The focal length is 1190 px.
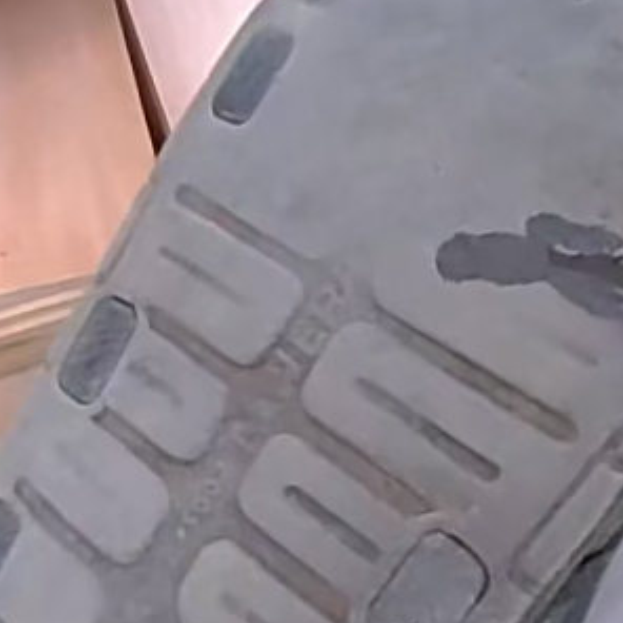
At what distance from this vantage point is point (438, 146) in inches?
7.41

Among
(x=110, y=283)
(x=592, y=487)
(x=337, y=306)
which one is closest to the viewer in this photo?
(x=592, y=487)

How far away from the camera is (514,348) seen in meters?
0.171

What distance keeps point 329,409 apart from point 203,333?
0.027 meters

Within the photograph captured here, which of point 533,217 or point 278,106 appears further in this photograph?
point 278,106

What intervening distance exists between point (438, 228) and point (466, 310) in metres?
0.014

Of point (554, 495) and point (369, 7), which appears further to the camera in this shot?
point (369, 7)

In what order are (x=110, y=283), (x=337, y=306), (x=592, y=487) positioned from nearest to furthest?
(x=592, y=487)
(x=337, y=306)
(x=110, y=283)

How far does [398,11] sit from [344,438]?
7.4 cm

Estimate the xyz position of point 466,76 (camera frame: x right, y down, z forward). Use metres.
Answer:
(0.025, -0.038, 0.191)

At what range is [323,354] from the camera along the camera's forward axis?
18.5cm

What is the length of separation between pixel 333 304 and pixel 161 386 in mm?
33

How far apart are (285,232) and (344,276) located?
0.014m

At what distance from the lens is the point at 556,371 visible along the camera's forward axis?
0.167 metres

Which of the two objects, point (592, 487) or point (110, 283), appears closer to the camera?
point (592, 487)

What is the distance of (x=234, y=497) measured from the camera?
0.185 metres

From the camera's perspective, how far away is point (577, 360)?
0.546ft

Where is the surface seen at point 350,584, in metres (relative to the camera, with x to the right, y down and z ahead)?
(0.005, 0.038, 0.173)

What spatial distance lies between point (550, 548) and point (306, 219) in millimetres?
64

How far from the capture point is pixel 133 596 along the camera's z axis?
187mm

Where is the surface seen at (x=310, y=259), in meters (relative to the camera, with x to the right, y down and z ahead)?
(0.000, -0.008, 0.191)

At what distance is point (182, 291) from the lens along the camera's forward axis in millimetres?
201

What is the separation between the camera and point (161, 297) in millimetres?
203
